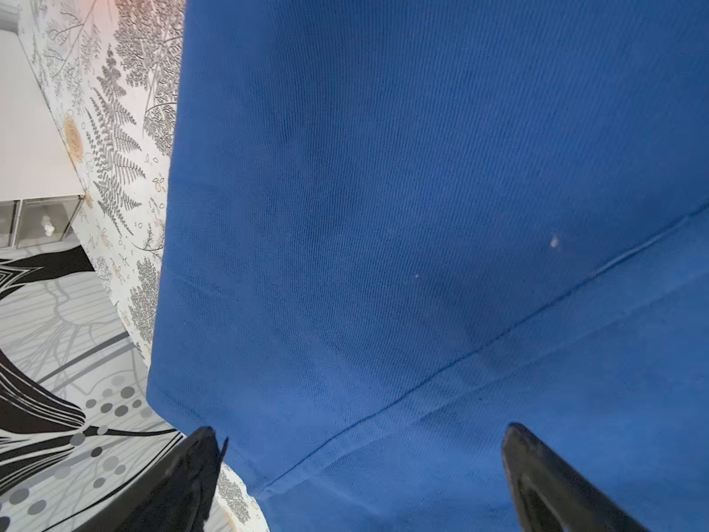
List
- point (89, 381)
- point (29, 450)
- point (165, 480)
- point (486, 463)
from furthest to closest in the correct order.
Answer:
1. point (89, 381)
2. point (29, 450)
3. point (486, 463)
4. point (165, 480)

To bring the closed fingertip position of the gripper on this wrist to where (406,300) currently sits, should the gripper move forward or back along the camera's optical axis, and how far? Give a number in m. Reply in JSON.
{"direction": "forward", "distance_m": 0.041}

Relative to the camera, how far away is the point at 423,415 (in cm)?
14.7

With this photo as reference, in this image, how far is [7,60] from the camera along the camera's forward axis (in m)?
0.309

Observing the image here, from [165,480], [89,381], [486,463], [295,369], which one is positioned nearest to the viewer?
[165,480]

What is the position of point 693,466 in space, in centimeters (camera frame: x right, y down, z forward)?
(10.7, 5.9, 9.4)

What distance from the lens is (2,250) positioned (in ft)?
1.145

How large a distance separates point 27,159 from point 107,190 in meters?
0.088

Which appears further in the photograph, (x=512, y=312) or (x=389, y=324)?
(x=389, y=324)

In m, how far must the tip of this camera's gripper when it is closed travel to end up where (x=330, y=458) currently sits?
0.116

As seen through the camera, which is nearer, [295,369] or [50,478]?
[295,369]

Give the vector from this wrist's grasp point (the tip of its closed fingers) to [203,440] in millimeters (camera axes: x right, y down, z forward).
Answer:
(-44, -3, -8)

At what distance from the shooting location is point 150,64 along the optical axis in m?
0.203

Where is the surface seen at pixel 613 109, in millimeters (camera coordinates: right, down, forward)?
(71, -40, 82)

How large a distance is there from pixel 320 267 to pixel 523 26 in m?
0.117

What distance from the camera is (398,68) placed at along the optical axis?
0.110 meters

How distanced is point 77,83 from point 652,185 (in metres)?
0.408

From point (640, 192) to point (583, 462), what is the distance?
3.72 inches

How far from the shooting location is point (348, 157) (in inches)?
5.14

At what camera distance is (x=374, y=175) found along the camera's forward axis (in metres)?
0.126

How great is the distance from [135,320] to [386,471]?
33.1 centimetres

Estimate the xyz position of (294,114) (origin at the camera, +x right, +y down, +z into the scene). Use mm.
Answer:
(-28, -66, 139)

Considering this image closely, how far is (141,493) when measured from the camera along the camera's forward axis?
0.219ft

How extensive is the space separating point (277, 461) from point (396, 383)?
14.2 cm

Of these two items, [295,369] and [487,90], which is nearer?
[487,90]

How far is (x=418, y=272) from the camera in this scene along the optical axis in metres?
0.128

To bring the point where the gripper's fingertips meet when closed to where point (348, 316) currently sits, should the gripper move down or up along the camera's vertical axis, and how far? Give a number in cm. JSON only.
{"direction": "up", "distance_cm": 2.6}
